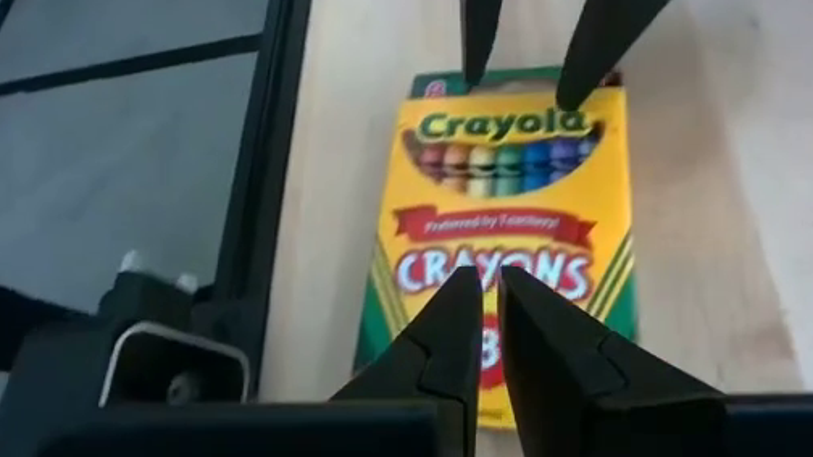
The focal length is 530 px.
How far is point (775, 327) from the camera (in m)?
0.128
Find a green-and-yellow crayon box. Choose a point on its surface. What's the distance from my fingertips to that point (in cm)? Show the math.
Where the fingertips would meet: pixel (500, 297), depth ≈ 10.9 cm
Green-and-yellow crayon box: pixel (505, 194), depth ≈ 14.1 cm
Ahead = object depth − fingertip depth = 14.1 − 10.9 = 3.2 cm
Right of the fingertips ≈ 0.5 cm
Down from the fingertips ≈ -2.2 cm
Distance = √(ahead² + right² + down²) = √(3.2² + 0.5² + (-2.2)²) = 3.9 cm
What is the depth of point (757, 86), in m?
0.159
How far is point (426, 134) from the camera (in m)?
0.155
